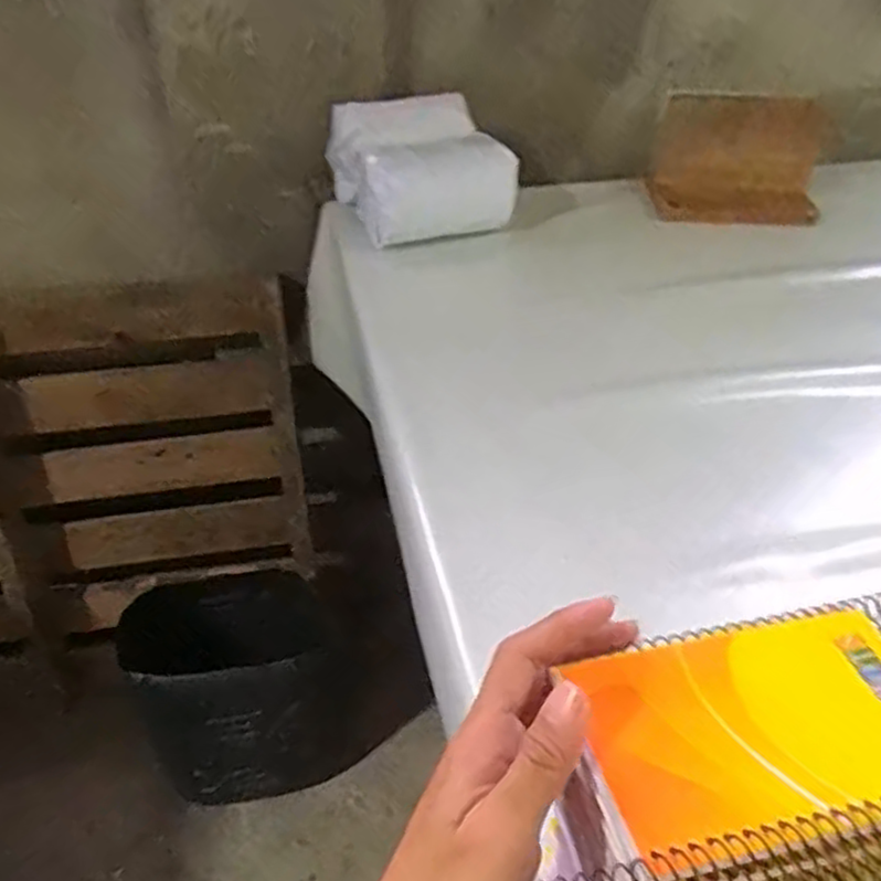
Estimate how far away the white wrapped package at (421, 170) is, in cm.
103.1
